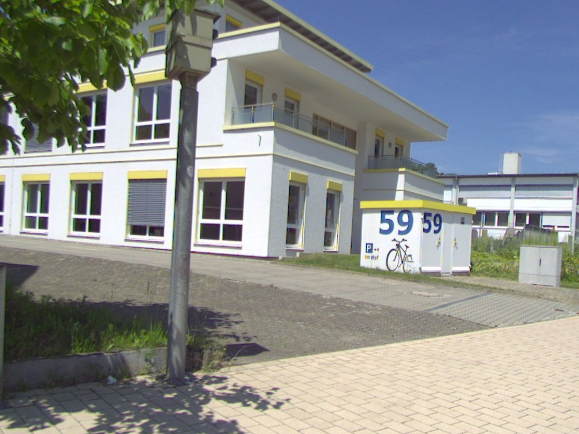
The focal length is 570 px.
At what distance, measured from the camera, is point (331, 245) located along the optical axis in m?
22.4

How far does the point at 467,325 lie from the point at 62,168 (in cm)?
2102

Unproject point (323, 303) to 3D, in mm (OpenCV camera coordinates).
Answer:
(599, 1466, 9992)

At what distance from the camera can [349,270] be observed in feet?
53.6

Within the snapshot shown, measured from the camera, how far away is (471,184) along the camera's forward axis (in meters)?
52.0

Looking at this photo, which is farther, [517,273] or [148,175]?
[148,175]

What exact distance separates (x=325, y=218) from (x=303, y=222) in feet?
4.62

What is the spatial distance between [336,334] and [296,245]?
12446 mm

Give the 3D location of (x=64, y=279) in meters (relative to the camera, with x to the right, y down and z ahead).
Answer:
(-4.63, 1.26, 11.89)

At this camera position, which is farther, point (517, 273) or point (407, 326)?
point (517, 273)

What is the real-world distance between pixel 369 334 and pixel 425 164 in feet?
77.9

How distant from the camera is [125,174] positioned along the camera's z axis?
2284 centimetres

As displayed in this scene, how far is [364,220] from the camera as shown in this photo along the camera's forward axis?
17.7m

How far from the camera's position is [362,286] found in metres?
13.2

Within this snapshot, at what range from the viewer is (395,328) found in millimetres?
8355

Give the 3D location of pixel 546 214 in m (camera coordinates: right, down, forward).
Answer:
(21.75, -0.25, 48.17)

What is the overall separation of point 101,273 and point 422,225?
28.5ft

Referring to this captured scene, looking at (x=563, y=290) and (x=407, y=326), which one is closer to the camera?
(x=407, y=326)

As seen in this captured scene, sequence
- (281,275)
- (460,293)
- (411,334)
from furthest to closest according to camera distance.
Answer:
1. (281,275)
2. (460,293)
3. (411,334)

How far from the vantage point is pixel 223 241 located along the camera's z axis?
65.4 ft

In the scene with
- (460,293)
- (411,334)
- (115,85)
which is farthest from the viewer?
(460,293)

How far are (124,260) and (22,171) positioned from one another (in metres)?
14.3

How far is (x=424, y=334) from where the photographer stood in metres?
7.91
